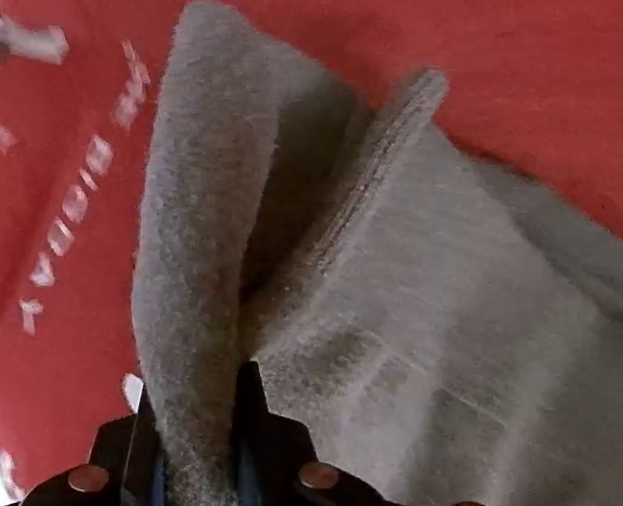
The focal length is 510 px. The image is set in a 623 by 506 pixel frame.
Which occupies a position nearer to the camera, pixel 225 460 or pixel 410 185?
pixel 225 460

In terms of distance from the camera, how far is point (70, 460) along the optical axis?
0.365 metres

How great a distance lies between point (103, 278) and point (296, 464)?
345 mm

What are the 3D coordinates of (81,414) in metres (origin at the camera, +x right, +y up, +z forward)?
(-0.180, -0.133, 0.368)

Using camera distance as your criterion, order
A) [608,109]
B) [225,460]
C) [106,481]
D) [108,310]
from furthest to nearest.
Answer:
[108,310] → [608,109] → [225,460] → [106,481]

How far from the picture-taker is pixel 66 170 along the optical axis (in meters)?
0.465

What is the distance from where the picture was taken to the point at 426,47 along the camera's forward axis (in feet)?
0.548

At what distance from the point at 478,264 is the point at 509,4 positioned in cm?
8.2

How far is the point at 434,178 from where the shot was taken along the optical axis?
16.1cm

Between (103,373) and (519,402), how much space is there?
30.9 centimetres

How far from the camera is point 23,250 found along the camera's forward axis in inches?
18.63

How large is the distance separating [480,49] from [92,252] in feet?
1.172

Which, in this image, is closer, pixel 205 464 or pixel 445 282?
pixel 205 464

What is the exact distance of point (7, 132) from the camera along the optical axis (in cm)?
50.6

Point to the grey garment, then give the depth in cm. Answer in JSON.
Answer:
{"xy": [460, 349], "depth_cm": 16.5}

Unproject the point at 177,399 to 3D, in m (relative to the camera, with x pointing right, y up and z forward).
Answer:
(-0.027, -0.031, 0.101)

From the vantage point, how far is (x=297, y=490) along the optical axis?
8.0cm

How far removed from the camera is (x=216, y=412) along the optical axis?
0.102m
